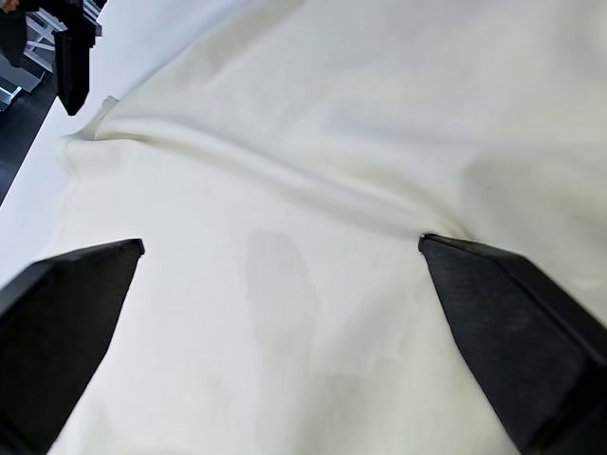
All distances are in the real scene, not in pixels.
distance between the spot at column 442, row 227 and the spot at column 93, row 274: 4.2 inches
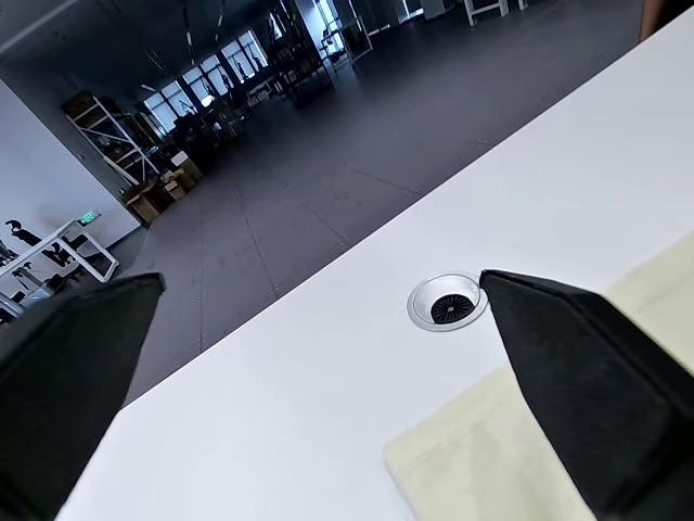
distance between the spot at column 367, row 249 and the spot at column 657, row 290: 10.7 inches
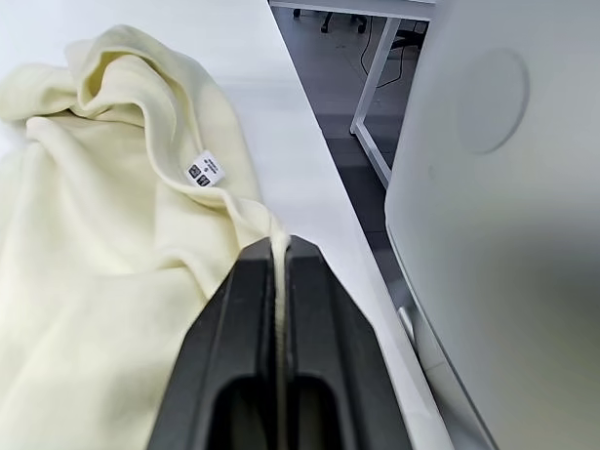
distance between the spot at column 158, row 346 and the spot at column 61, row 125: 5.8 inches
